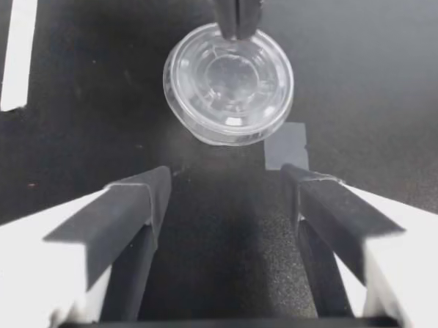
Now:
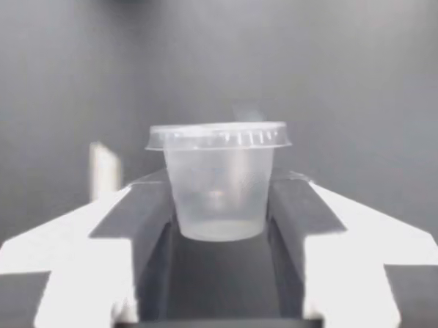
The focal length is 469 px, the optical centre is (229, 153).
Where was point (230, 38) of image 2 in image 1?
out of view
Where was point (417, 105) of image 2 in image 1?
out of view
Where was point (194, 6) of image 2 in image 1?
out of view
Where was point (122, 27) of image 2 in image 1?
out of view
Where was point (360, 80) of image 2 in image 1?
out of view
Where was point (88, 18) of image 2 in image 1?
out of view
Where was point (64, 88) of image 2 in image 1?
out of view
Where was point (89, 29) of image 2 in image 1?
out of view
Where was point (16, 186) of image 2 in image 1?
out of view
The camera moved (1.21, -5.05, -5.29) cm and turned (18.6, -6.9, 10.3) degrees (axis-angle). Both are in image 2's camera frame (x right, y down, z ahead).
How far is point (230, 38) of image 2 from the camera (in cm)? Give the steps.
Match in image 1: out of view, so can't triangulate
Depth by eye ≈ 36.2 cm
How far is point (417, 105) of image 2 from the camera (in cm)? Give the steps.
Match in image 1: out of view, so can't triangulate
Depth by eye ≈ 32.8 cm
